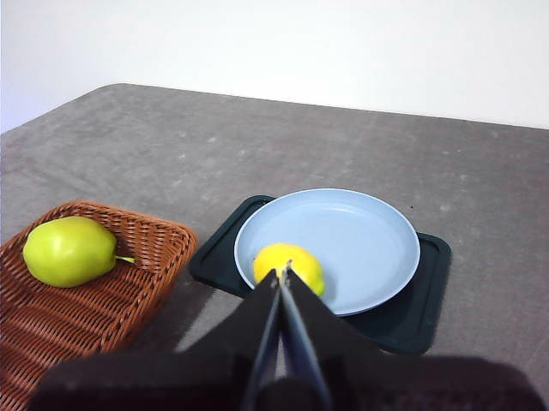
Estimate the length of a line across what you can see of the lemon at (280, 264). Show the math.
Physical span ≈ 7.1 cm
Edges: (254, 259), (322, 273)
Span in pixels = √((322 - 254)² + (273 - 259)²) = 69 px
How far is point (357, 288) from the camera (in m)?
0.397
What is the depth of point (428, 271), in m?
0.414
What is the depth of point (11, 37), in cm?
107.0
